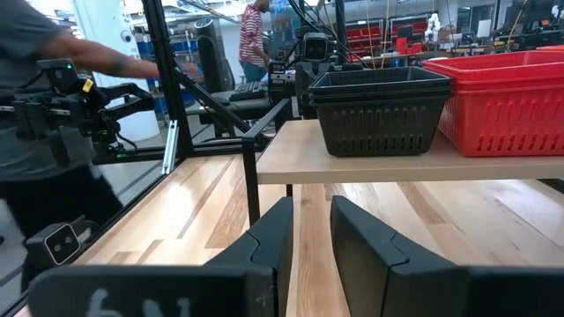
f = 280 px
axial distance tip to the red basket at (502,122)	4.9 in
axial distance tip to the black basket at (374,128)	5.7 in
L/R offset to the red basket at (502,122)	6.4 in to the right
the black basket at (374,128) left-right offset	2.7 in to the right
